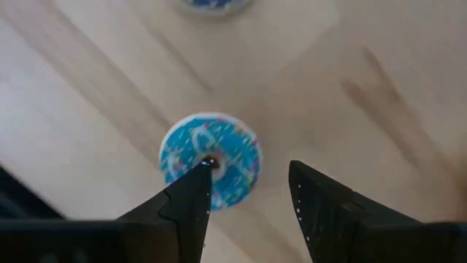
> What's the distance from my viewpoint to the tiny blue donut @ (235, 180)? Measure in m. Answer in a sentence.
The camera is 0.107 m from the tiny blue donut @ (235, 180).
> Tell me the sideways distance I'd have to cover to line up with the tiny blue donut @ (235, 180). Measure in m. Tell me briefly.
For the tiny blue donut @ (235, 180): 0.009 m to the left.
